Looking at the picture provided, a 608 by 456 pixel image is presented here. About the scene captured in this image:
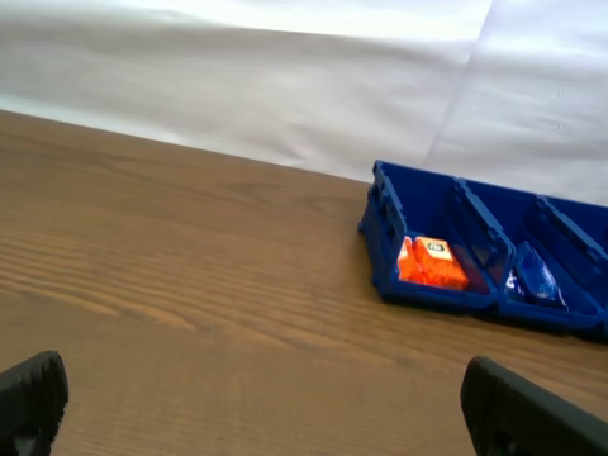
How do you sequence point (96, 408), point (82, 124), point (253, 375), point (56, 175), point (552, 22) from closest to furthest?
point (96, 408) → point (253, 375) → point (56, 175) → point (552, 22) → point (82, 124)

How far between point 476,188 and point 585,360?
0.663 ft

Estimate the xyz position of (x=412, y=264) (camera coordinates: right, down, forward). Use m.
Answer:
(0.104, 0.035, 0.414)

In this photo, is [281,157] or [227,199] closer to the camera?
[227,199]

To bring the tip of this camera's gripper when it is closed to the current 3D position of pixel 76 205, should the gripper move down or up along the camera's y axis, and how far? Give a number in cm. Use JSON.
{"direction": "up", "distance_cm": 6.0}

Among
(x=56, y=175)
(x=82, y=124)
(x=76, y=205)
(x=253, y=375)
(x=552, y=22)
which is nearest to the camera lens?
(x=253, y=375)

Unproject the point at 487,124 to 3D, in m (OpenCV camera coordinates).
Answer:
(0.245, -0.140, 0.586)

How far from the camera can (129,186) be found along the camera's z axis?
470 millimetres

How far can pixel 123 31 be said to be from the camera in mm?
519

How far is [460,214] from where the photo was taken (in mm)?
456

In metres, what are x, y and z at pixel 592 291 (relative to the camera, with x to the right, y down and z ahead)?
(0.264, 0.059, 0.410)

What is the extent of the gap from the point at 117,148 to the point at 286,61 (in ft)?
0.857

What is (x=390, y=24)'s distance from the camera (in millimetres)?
519

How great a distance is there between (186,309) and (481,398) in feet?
0.906

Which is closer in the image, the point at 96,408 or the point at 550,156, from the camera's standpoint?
the point at 96,408

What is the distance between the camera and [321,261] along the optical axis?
0.437 m

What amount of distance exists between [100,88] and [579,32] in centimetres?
61.9

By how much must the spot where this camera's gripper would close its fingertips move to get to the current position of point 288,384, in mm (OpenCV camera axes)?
(-1, 76, 199)

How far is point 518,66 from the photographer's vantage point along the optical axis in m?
0.548

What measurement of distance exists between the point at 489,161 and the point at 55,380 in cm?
62.8

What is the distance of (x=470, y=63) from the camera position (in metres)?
0.544

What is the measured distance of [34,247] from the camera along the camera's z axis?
0.343 m

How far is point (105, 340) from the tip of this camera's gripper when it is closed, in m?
0.235

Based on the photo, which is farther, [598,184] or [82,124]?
[598,184]

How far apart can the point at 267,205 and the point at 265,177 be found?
8.0 centimetres

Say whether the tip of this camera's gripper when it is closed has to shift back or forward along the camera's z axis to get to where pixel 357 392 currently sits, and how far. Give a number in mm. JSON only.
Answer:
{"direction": "forward", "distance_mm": 210}

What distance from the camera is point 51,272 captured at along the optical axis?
0.324 metres
